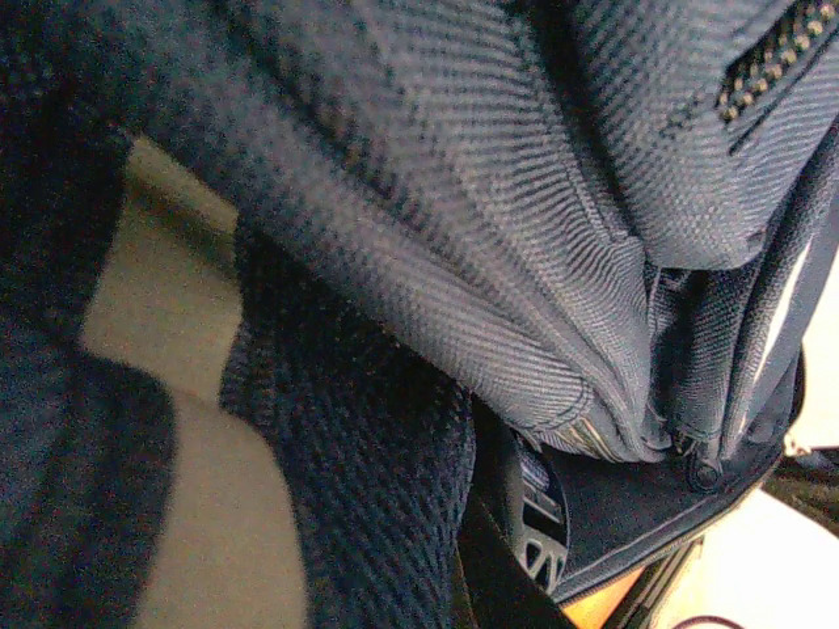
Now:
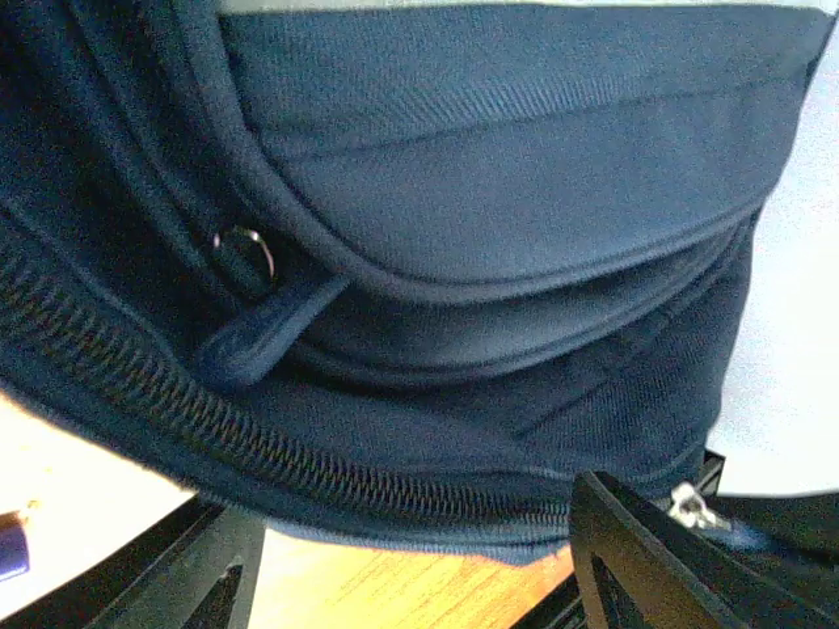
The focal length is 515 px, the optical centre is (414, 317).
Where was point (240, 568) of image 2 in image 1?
on the gripper
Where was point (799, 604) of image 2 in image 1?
on the gripper
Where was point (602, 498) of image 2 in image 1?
on the gripper
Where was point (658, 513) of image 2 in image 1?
on the gripper
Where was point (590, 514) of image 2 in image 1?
on the gripper
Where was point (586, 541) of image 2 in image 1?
on the gripper
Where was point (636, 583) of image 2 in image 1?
on the gripper
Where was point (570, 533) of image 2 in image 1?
on the gripper
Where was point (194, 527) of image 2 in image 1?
on the gripper
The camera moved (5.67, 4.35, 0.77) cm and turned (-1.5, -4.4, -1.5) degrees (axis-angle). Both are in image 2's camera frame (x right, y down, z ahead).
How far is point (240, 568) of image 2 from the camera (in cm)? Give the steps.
Match in image 1: it moves with the camera, so can't triangulate
Estimated depth: about 8.9 cm
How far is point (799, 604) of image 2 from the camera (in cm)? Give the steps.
Match in image 1: it moves with the camera, so can't triangulate
Estimated depth: about 5.3 cm
